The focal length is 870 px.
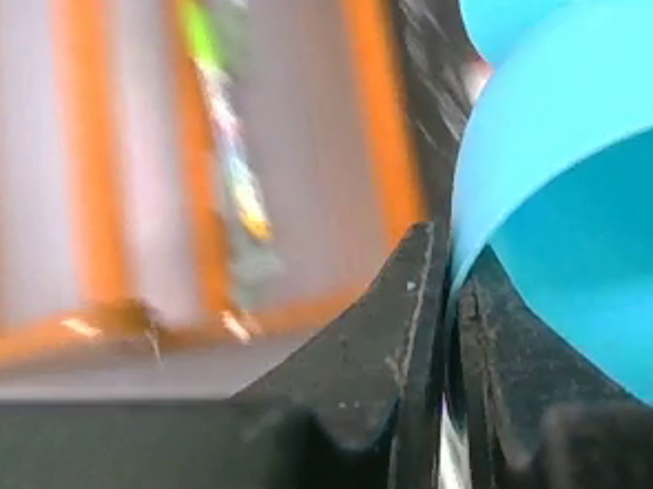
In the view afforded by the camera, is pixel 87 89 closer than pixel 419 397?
No

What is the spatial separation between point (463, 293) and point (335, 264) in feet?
1.178

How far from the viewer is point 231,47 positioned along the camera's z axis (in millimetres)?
476

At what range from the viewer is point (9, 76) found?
39.8cm

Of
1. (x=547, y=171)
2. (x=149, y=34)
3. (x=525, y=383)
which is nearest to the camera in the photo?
(x=525, y=383)

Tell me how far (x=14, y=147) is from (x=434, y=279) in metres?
0.316

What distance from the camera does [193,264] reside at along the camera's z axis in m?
0.484

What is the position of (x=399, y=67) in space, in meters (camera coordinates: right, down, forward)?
(0.050, -0.121, 0.589)

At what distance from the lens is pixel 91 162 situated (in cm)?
32.7

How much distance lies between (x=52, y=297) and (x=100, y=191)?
0.080 metres

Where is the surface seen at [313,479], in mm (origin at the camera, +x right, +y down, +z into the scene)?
(0, 12, 46)

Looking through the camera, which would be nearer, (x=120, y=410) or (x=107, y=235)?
(x=120, y=410)

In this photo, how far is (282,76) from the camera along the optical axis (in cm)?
49.1

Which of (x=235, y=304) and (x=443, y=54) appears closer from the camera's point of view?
(x=235, y=304)

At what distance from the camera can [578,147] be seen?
0.107 meters

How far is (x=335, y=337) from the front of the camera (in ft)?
0.326

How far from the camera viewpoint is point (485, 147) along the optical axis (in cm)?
13.4

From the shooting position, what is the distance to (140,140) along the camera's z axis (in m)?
0.489

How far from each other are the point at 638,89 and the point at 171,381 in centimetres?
39.0

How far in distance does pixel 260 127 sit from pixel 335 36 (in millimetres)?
82

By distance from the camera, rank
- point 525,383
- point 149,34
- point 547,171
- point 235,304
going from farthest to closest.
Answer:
point 149,34, point 235,304, point 547,171, point 525,383

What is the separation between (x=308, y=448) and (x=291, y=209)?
435mm

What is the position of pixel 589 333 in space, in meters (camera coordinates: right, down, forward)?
(0.051, 0.017, 0.165)
